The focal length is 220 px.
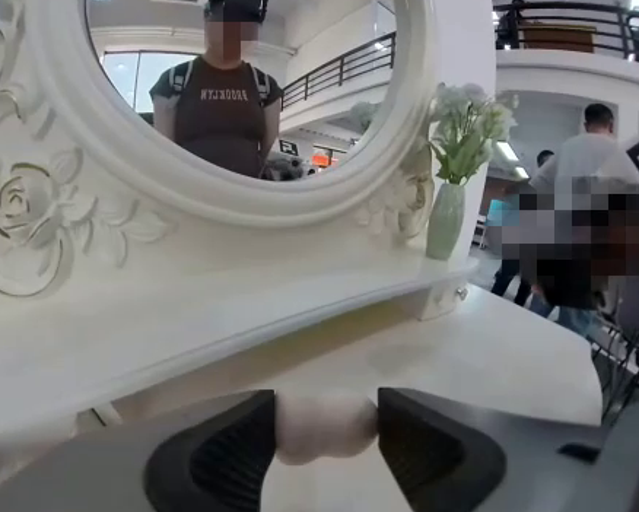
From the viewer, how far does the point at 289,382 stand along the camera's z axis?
20.2 centimetres

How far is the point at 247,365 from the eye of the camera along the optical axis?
0.718 ft

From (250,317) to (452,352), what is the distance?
27.4 centimetres

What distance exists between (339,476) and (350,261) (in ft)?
0.824

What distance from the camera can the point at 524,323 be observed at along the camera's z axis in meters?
0.338

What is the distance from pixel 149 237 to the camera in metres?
0.181

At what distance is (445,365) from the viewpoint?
0.773 ft

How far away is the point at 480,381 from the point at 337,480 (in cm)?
20.9

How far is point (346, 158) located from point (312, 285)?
0.203 m

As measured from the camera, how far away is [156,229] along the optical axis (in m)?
0.183

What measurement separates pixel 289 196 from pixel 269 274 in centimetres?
9.2

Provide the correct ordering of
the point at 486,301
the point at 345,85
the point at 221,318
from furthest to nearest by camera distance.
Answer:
the point at 345,85, the point at 486,301, the point at 221,318

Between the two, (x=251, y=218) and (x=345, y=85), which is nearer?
(x=251, y=218)

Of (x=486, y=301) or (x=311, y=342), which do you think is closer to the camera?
(x=311, y=342)

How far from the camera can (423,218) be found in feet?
1.303

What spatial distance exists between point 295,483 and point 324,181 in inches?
11.85

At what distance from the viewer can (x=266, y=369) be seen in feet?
0.707

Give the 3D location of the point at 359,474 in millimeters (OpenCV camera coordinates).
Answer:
(30, 163, 117)

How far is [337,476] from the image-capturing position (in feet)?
0.380

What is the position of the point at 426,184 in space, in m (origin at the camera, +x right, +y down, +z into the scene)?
(0.196, -0.135, 0.377)

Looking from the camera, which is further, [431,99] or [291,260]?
[431,99]

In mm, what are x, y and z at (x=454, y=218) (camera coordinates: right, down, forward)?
(215, -65, 320)

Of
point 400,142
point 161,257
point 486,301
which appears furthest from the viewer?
point 486,301
